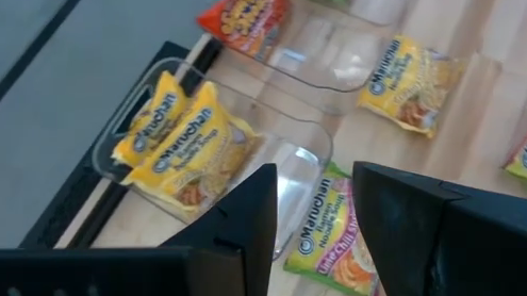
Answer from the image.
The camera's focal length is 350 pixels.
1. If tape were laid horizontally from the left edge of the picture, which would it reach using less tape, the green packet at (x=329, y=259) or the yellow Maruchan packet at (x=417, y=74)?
The green packet.
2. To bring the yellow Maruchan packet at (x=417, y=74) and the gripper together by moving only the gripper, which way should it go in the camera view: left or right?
Right.
